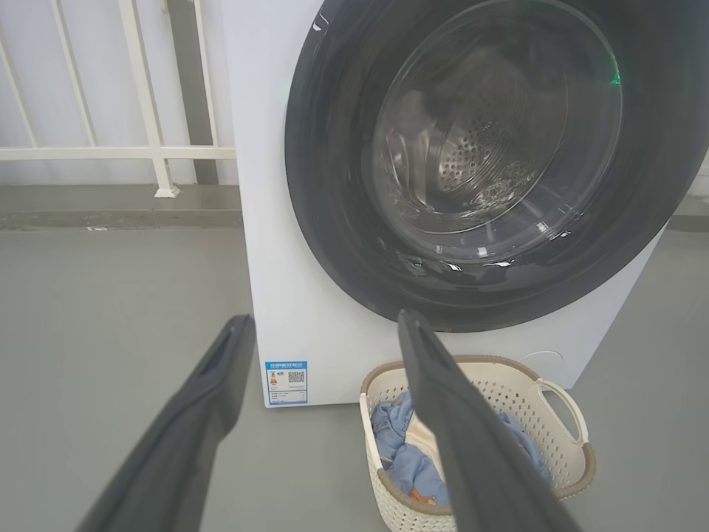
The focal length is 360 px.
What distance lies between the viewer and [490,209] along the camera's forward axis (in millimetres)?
518

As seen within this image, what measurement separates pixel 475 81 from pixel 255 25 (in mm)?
248

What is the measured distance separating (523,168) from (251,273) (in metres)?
0.383

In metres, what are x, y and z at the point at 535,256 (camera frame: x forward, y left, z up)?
(0.496, -0.235, 0.013)

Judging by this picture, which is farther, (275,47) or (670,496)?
(670,496)

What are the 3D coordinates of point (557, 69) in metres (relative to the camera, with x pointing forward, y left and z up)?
(0.414, -0.225, 0.220)

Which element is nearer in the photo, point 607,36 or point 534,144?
point 607,36

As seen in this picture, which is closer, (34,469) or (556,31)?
(556,31)

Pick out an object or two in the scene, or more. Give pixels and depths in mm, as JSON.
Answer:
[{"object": "low grey kerb", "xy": [11, 210], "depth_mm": 1050}]

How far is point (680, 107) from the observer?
0.391 m

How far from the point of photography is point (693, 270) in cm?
115.4

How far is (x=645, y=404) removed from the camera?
715mm

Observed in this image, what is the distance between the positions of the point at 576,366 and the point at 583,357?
2.3 centimetres

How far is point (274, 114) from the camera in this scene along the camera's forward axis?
0.376 metres

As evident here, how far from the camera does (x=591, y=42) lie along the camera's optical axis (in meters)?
0.386

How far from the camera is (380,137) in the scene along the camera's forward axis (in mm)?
419

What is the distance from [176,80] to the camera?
1011 mm

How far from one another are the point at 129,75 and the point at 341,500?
3.823 ft
